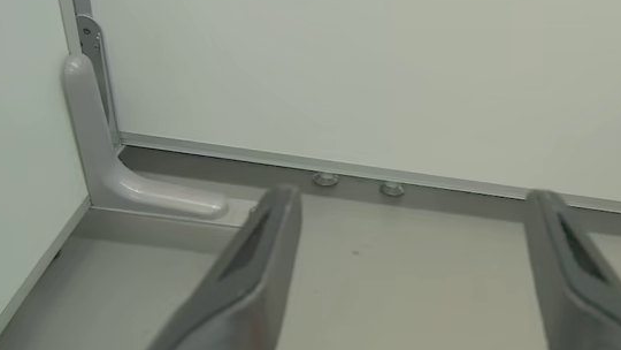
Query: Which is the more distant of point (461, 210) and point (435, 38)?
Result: Point (461, 210).
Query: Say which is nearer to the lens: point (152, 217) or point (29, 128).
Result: Point (29, 128).
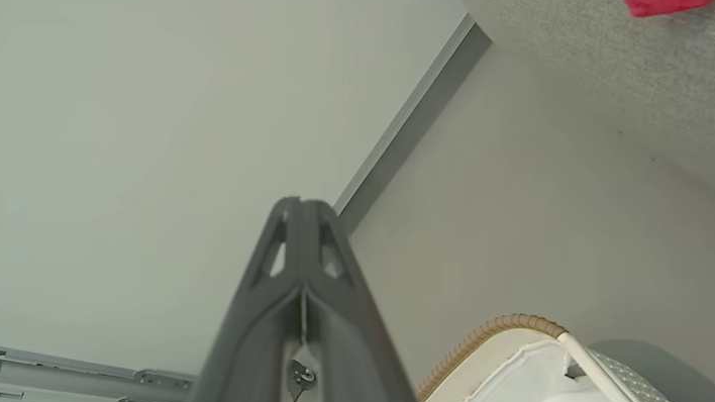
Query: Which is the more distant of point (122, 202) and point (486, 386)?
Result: Point (122, 202).
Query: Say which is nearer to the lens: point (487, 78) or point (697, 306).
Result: Point (697, 306).
